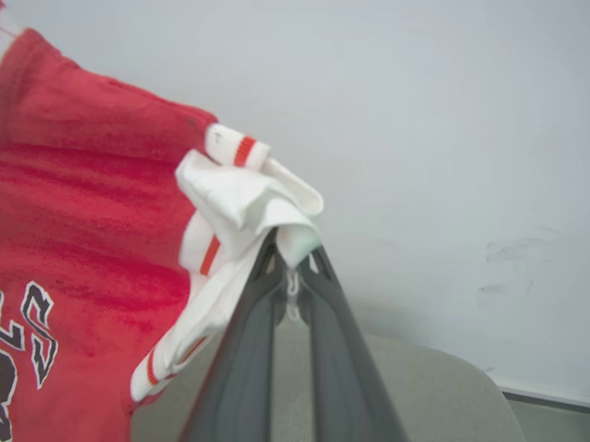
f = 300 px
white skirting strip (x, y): <560, 396>
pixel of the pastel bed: Not in the image
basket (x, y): Can't see any basket
